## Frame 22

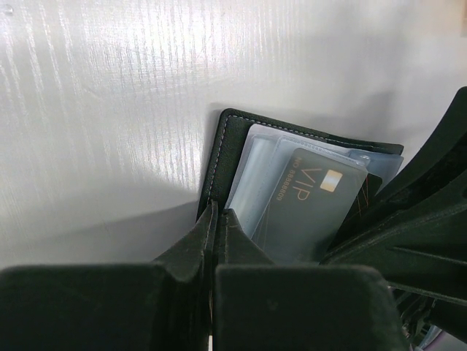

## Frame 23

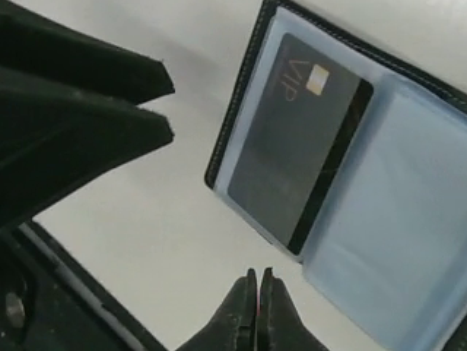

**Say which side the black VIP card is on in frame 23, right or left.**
Right

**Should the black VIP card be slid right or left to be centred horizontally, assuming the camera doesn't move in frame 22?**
Left

